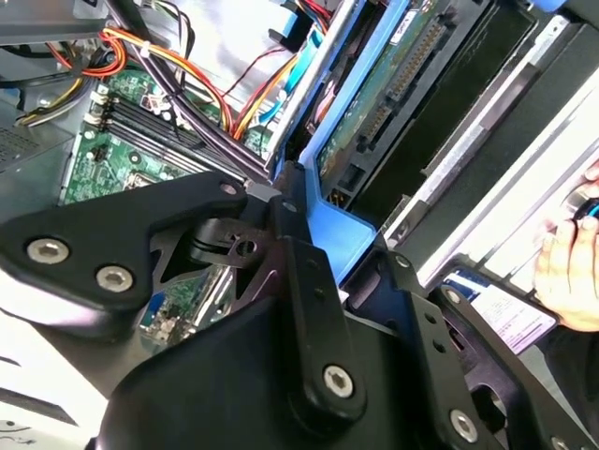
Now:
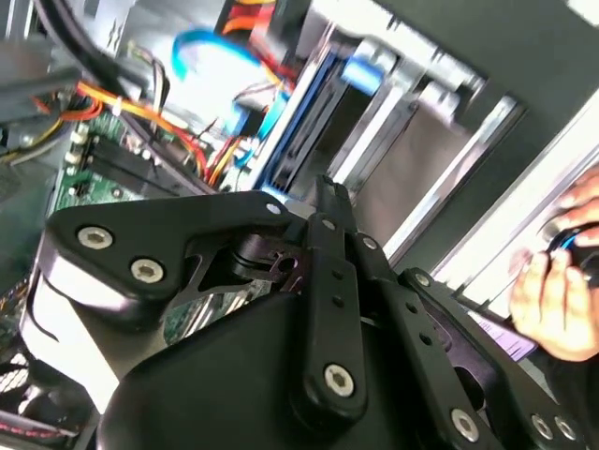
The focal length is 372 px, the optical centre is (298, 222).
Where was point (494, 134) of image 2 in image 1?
[546, 55]
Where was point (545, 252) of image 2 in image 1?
[571, 220]
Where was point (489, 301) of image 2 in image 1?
[512, 274]
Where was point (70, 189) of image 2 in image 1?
[88, 154]
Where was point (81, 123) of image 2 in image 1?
[101, 83]
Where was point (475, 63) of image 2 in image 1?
out of view
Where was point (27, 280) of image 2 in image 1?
hidden
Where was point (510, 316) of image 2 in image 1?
[533, 289]
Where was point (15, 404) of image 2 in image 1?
hidden
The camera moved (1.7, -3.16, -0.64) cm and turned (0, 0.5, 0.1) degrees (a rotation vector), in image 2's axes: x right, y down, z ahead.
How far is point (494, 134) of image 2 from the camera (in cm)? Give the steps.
Same point in image 1: (546, 55)
Lens distortion: small
With the camera's turn undone = (546, 55) rotated by (0, -0.5, -0.1) degrees = (541, 56)
Shift in y = 56 - 134 = -78 px
Pixels from centre = 56 - 222 = -166 px
Depth = (focal length · move down - pixels from centre · move ahead) / shift = (372 · (-3.16) - (-166) · (-0.64)) / (-78) = (-1175.52 - 106.24) / (-78) = -1281.76 / (-78) = 16.4 cm
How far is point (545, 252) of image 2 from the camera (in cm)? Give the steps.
Same point in image 1: (571, 220)
Lens distortion: small
With the camera's turn undone = (571, 220) rotated by (0, -0.5, -0.1) degrees = (566, 220)
Shift in y = 220 - 252 = -32 px
Pixels from centre = 220 - 222 = -2 px
Depth = (focal length · move down - pixels from centre · move ahead) / shift = (372 · (-3.16) - (-2) · (-0.64)) / (-32) = (-1175.52 - 1.28) / (-32) = -1176.8 / (-32) = 36.8 cm
